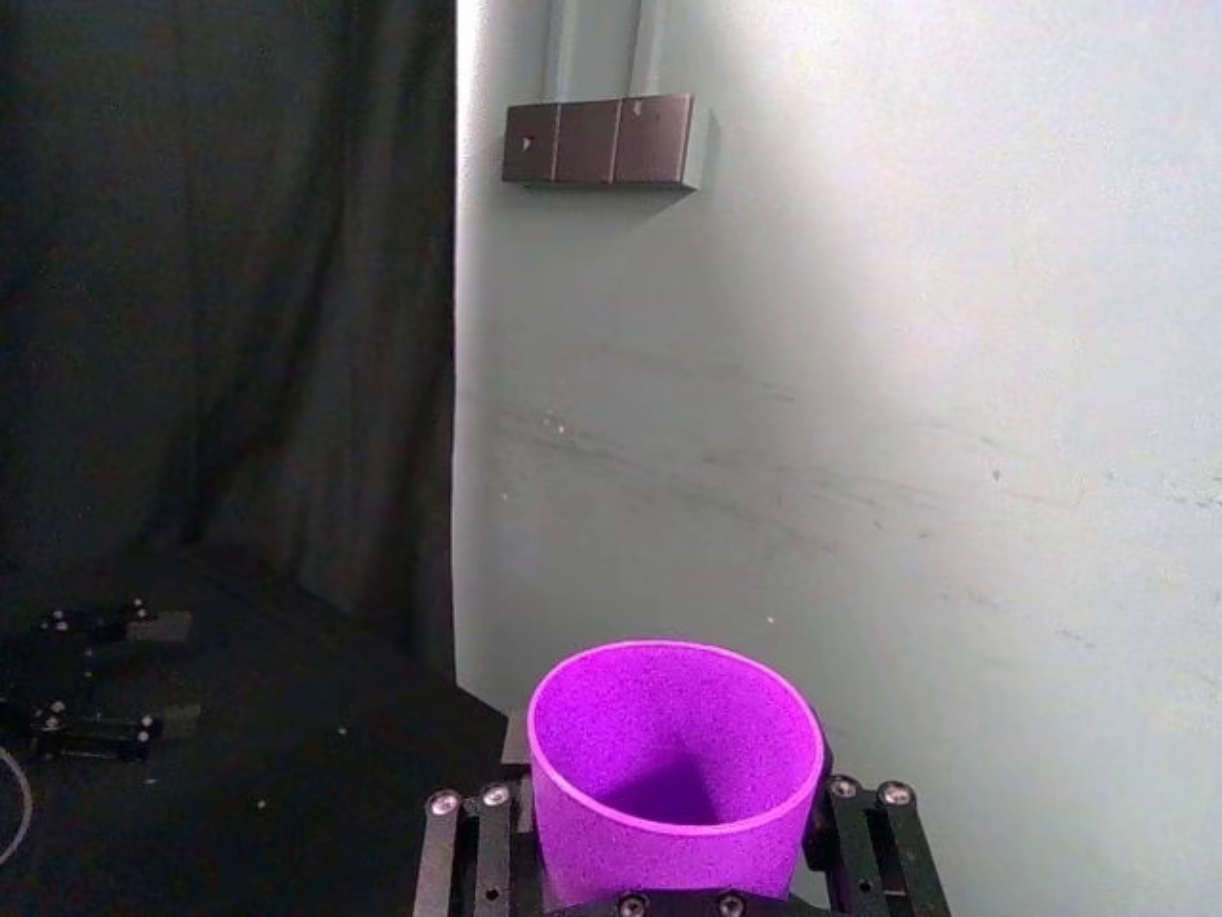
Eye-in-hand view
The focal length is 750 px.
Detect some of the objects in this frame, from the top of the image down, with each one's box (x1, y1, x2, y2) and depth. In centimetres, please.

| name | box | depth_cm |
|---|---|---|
| black curtain | [0, 0, 454, 672] | 82.9 |
| brown wall switch | [615, 94, 695, 185] | 79.7 |
| brown wall switch | [556, 99, 621, 183] | 84.9 |
| brown wall switch | [502, 103, 559, 183] | 90.2 |

